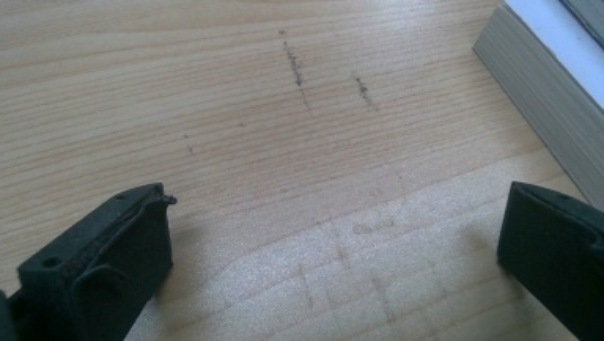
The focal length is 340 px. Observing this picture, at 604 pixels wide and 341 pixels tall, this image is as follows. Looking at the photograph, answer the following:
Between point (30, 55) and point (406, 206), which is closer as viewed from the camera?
point (406, 206)

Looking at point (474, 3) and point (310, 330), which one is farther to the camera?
point (474, 3)

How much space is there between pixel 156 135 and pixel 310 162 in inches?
2.11

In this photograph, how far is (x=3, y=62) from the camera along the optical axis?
0.434 feet

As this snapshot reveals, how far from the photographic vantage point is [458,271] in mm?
95

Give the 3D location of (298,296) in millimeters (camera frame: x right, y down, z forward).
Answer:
(-1, 34, 92)

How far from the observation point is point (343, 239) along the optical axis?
0.100 m

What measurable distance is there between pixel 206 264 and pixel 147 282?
23mm

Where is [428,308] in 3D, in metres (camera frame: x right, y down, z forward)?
(0.034, 0.037, 0.091)

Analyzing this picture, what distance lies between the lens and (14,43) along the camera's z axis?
0.137 metres

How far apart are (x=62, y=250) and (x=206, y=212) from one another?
0.048m

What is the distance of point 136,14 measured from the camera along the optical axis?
14.4cm

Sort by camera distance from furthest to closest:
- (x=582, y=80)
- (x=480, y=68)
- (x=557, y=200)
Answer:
(x=480, y=68) → (x=582, y=80) → (x=557, y=200)

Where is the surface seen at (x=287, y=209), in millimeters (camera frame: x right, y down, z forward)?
(-5, 12, 104)

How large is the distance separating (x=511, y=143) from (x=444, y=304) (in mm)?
60

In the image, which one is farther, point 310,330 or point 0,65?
point 0,65

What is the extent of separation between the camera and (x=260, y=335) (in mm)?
88

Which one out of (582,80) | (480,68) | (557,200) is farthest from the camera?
(480,68)

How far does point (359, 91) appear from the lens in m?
0.124

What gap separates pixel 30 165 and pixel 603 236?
154 mm

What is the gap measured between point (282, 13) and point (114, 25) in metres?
0.070

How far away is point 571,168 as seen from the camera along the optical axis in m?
0.107

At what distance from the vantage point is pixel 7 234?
10.1 cm
